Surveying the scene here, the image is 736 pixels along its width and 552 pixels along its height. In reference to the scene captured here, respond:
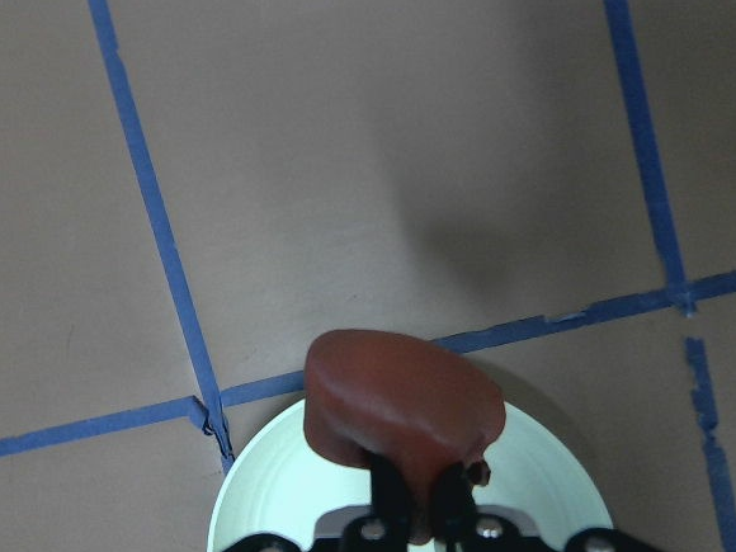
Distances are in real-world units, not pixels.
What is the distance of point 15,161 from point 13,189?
1.5 centimetres

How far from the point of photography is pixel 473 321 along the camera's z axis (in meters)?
0.289

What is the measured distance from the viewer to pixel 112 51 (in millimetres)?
297

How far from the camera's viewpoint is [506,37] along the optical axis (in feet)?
0.893

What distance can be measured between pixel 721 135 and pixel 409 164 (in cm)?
14.1

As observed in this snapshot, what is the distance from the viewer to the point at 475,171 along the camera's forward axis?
28.1cm

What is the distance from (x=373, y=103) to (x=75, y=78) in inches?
6.10

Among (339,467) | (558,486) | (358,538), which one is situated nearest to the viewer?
(358,538)

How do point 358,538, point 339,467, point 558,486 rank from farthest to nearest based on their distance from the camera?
point 339,467 > point 558,486 > point 358,538

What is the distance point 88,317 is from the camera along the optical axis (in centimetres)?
31.6

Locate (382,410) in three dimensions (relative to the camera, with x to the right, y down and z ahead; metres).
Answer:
(0.003, 0.031, 0.136)

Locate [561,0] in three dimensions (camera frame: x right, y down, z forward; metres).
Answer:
(0.088, -0.125, 0.267)

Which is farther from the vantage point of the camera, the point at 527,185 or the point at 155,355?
the point at 155,355

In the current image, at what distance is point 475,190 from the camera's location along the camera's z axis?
0.282 m

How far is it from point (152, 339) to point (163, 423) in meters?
0.046

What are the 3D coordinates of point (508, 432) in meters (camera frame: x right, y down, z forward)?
(0.066, 0.074, 0.278)

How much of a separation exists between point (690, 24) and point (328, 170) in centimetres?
17.7

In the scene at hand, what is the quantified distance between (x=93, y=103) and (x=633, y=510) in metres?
0.340

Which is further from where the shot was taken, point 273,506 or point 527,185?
point 273,506

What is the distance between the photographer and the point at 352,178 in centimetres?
28.9

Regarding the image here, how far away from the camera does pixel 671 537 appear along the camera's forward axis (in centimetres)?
28.9

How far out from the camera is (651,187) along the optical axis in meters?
0.272

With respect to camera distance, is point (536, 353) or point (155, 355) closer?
point (536, 353)
